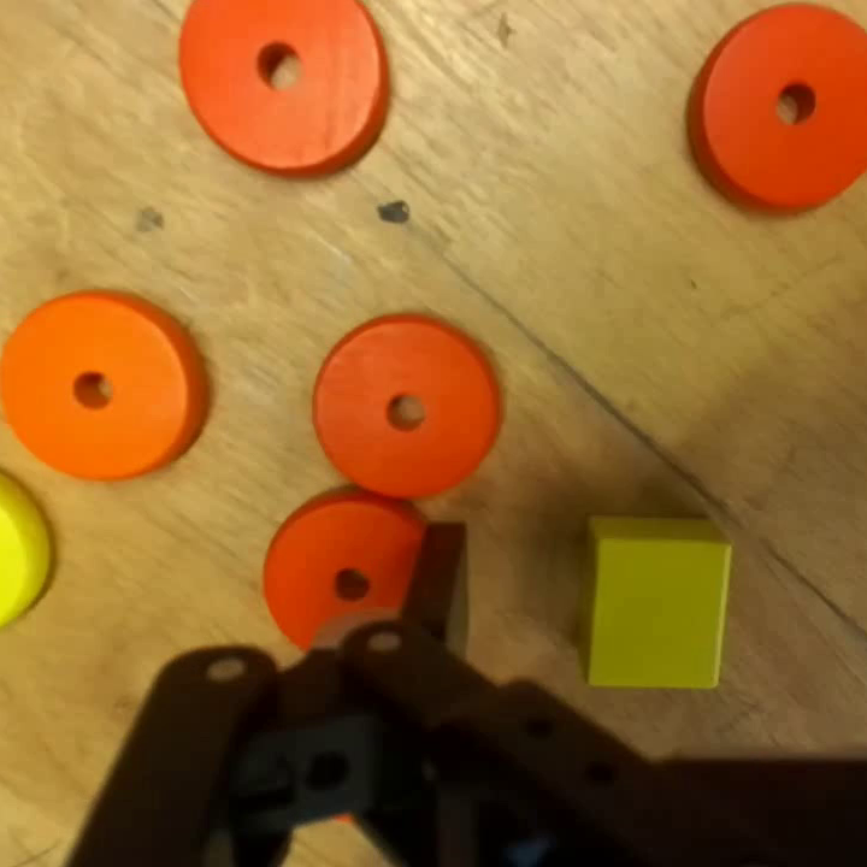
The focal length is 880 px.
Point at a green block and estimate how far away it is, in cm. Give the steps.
Location: (658, 555)
Edges: (656, 686), (661, 519)
Span in pixels = sqrt((661 - 656)^2 + (686 - 519)^2) = 167 px
Real span: about 3.4 cm
Depth = focal length * real span / span in pixels = 880 * 3.4 / 167 = 17.9 cm
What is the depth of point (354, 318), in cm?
17.7
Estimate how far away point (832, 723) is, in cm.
20.3
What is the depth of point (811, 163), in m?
0.165
